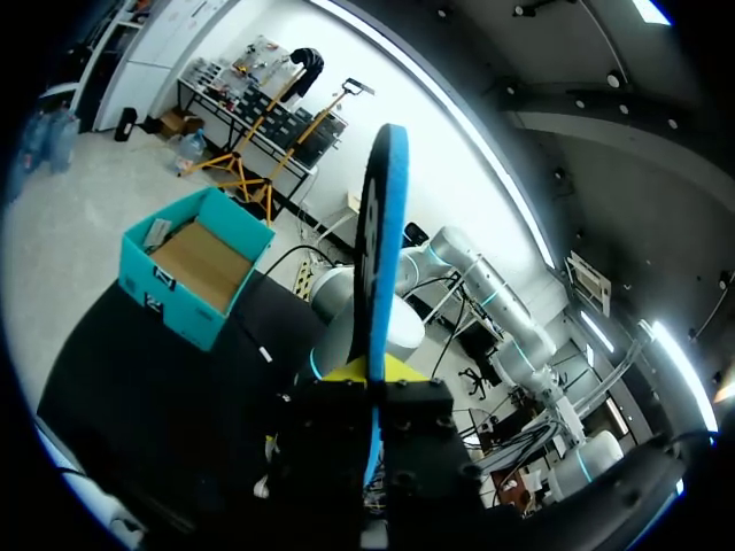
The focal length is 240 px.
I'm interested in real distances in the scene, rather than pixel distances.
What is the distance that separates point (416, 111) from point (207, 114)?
10.145 ft

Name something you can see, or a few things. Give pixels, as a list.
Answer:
- insole (379, 251)

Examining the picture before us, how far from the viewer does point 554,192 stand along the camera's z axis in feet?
10.698

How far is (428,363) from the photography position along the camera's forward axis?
3154mm

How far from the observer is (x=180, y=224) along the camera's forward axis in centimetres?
55.0

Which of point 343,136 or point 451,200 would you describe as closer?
point 343,136

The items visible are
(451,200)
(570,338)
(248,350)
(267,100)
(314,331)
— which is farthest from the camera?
(570,338)

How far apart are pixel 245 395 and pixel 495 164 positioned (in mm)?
3647

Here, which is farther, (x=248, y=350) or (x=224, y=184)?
(x=224, y=184)

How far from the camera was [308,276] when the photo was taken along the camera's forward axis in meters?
2.525

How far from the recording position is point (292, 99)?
2074 mm

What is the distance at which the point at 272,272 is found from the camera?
2.179 meters

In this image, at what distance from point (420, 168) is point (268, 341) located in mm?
3227

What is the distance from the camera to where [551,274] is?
15.073ft

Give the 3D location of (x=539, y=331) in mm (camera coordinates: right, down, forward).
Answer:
(448, 163, 524)

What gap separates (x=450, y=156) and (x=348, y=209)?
1698 mm

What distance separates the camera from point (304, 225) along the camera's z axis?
3.396m

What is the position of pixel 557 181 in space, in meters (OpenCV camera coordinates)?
(3.266, -1.565, 3.133)
